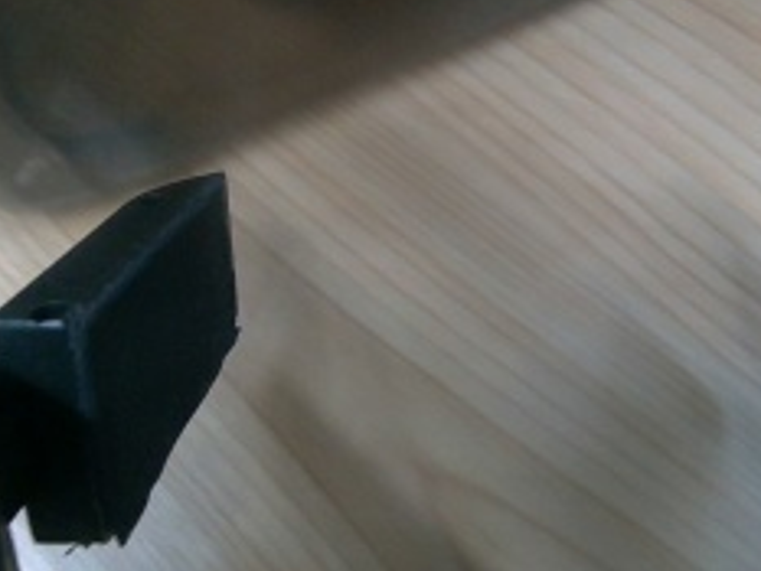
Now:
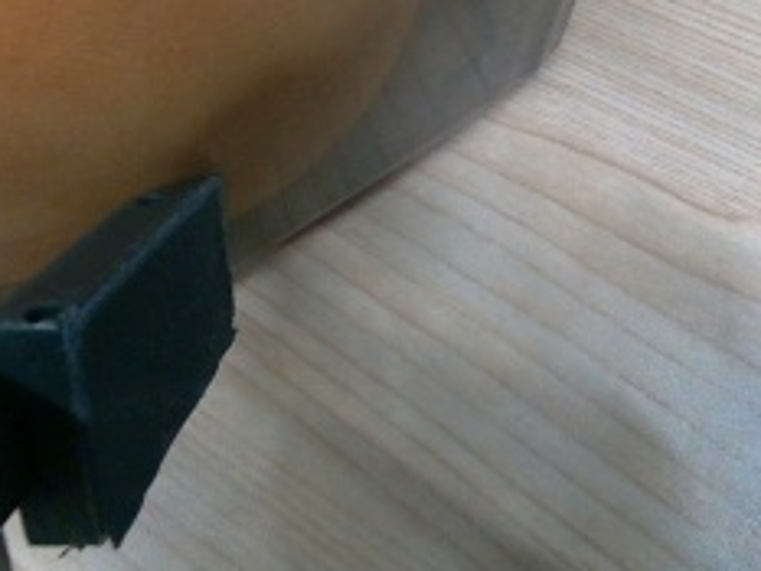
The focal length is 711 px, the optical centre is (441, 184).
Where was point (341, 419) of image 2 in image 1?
[528, 156]
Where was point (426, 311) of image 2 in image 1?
[604, 87]
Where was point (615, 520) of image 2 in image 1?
out of view
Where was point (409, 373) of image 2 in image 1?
[588, 131]
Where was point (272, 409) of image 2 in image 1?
[469, 141]
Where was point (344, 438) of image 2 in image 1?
[530, 171]
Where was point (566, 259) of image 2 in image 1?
[732, 65]
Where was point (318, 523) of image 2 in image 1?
[506, 229]
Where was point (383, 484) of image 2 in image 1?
[563, 209]
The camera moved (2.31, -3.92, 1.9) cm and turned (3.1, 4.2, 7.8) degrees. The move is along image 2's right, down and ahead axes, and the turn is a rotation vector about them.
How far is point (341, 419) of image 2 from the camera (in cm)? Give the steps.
Match in image 1: (528, 156)
Lens distortion: small
Without the rotation = (528, 156) rotated by (-3.1, -4.2, -7.8) degrees = (474, 186)
Parallax in y = 186 − 419 = -233 px
Pixels from centre = 186 − 184 = 2 px
Depth = (focal length × move down − pixels from centre × move ahead) / parallax = (711 × (-3.92) − 2 × 1.9) / (-233) = (-2787.12 − 3.8) / (-233) = -2790.92 / (-233) = 12.0 cm
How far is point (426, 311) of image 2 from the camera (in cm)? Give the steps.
Match in image 1: (604, 87)
Lens distortion: small
Without the rotation = (604, 87) rotated by (-3.1, -4.2, -7.8) degrees = (538, 110)
Parallax in y = 110 − 311 = -201 px
Pixels from centre = 110 − 184 = -74 px
Depth = (focal length × move down − pixels from centre × move ahead) / parallax = (711 × (-3.92) − (-74) × 1.9) / (-201) = (-2787.12 − (-140.6)) / (-201) = -2646.52 / (-201) = 13.2 cm
